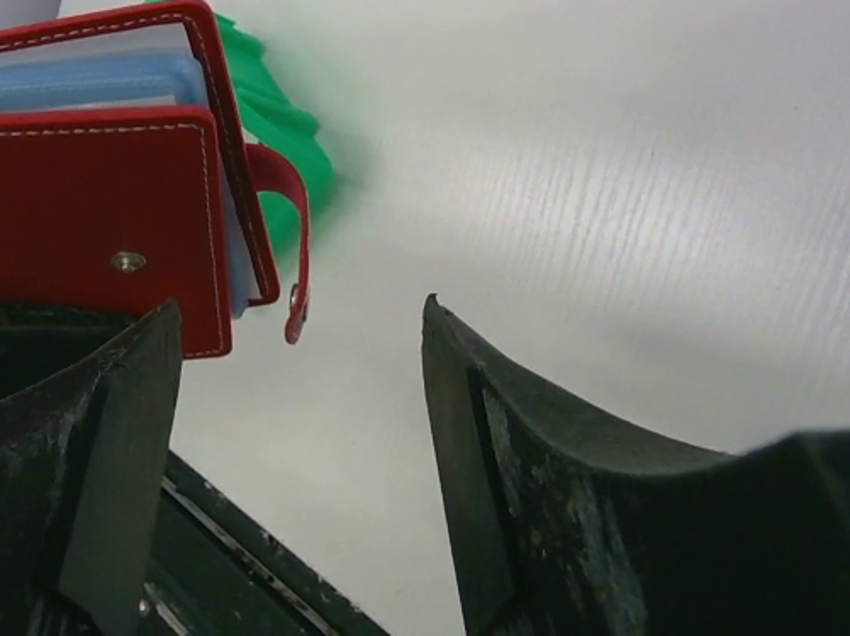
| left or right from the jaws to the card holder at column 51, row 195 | Left |
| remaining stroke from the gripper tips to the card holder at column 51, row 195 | 2.2 cm |
